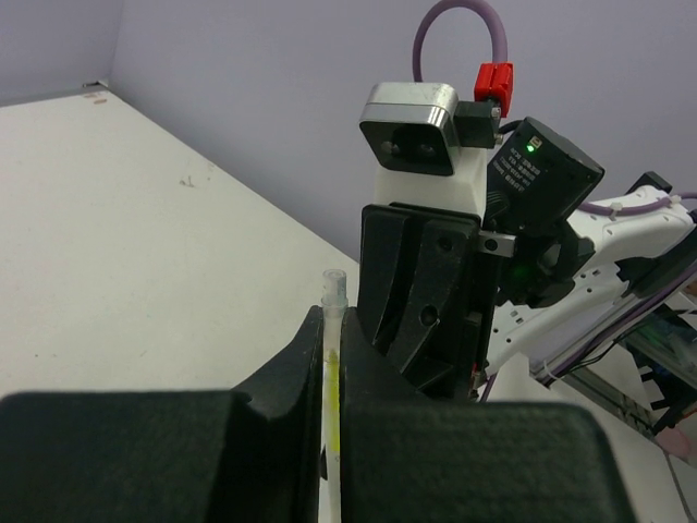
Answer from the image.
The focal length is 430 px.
### i need the depth for the spot at (62, 248)
Answer in a sentence.
Along the camera's viewing axis, the spot at (62, 248) is 20.0 in out.

### Compute the depth difference, the spot at (572, 70) minus the spot at (127, 296). Answer in a sentence.
Along the optical axis, the spot at (572, 70) is offset behind the spot at (127, 296) by 3.5 in.

### How far back from the lens is the spot at (636, 19)? Answer in a sentence.
The spot at (636, 19) lies at roughly 21.5 in from the camera.

### What distance separates the spot at (149, 231) from the camera? Answer in a sentence.
The distance between the lens and the spot at (149, 231) is 23.6 in.

